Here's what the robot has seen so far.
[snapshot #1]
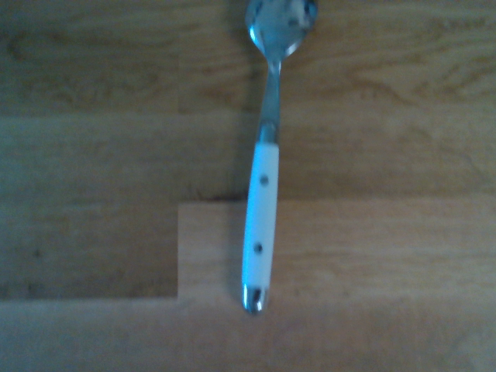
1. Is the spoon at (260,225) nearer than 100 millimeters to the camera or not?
no
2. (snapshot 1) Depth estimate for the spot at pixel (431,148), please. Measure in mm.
255
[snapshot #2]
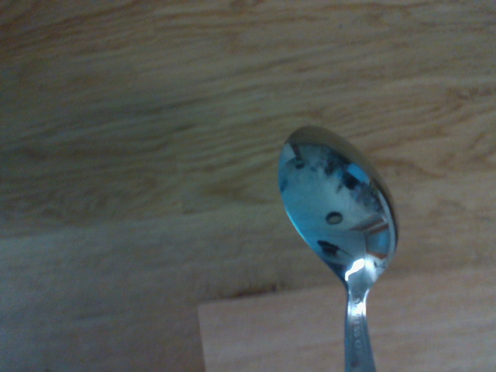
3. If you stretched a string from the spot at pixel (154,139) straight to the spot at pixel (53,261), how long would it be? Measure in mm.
77
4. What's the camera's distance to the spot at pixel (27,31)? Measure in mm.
243
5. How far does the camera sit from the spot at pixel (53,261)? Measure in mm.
231
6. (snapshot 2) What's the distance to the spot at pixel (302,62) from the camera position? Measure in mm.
238
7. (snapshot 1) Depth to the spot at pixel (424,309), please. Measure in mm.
243
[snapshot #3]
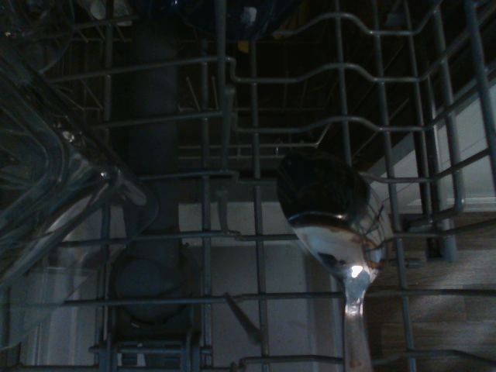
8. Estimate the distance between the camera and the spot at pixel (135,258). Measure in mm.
227
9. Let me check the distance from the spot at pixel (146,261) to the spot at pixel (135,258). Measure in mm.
5
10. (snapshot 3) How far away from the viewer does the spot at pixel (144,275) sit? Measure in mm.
225
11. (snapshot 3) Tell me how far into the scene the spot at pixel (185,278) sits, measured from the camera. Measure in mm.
234
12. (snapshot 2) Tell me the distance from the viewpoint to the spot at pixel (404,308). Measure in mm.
227
